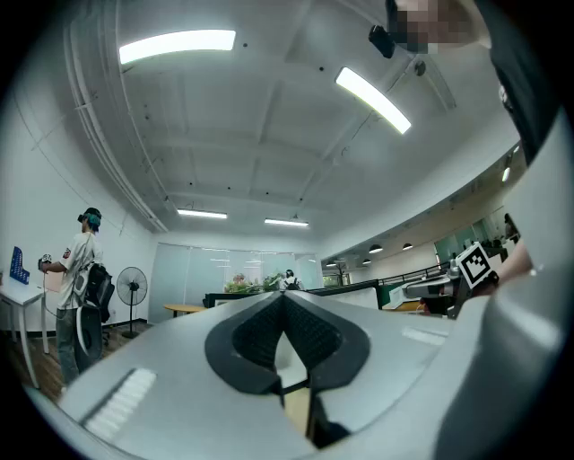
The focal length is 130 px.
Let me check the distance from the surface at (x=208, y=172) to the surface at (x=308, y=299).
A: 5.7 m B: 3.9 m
B
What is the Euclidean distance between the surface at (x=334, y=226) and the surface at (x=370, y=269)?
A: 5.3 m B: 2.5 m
B
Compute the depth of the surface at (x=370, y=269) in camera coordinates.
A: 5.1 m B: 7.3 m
A
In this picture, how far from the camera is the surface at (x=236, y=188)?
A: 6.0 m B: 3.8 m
B
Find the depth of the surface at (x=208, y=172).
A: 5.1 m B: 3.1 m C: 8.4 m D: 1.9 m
B
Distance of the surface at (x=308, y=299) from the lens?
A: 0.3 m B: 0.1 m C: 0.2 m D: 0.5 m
B
